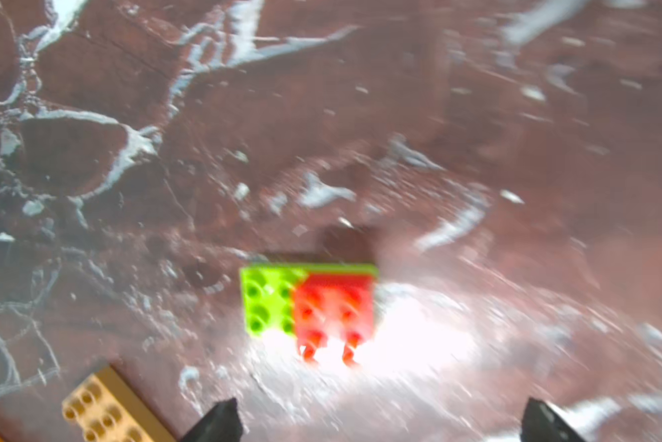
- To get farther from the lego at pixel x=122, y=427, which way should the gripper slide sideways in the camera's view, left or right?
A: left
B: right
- B
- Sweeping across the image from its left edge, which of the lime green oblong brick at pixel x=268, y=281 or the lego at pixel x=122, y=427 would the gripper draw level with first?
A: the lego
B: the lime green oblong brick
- A
